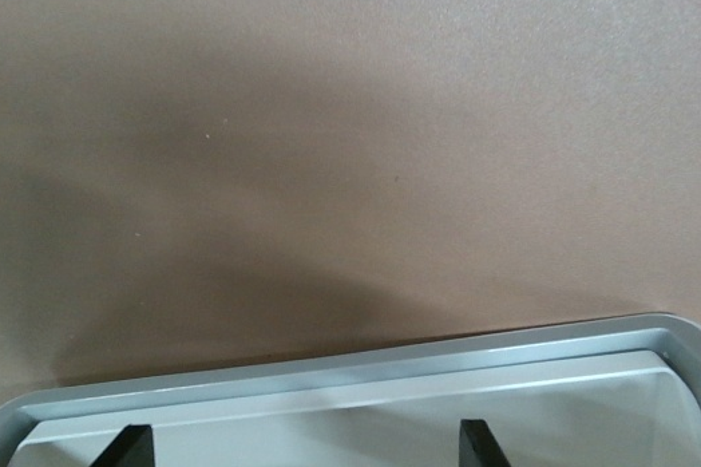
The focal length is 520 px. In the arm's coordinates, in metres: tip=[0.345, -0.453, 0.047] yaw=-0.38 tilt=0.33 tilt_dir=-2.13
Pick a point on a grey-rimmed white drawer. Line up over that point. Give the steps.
Grey-rimmed white drawer: at (352, 372)
Where the gripper would land: (310, 433)
Error right in the picture ≈ 0.012 m
Error up in the picture ≈ -0.007 m, ignoring height (the point only appears above the landing spot because of the viewpoint)
Picture right, in the arm's axes = (cos(yaw), sin(yaw)) = (cos(-0.38), sin(-0.38)) = (0.929, -0.371)
Picture up, in the arm's axes = (-sin(yaw), cos(yaw)) = (0.371, 0.929)
Move = error right * picture right + error up * picture up = 0.012 * (0.929, -0.371) + (-0.007) * (0.371, 0.929) = (0.009, -0.011) m
Goal = tip + move = (0.345, -0.453) + (0.009, -0.011) = (0.354, -0.464) m
Distance to move = sqrt(0.009^2 + (-0.011)^2) = 0.014 m
Lined up to begin with (within 0.02 m)? 0.014 < 0.02, so yes
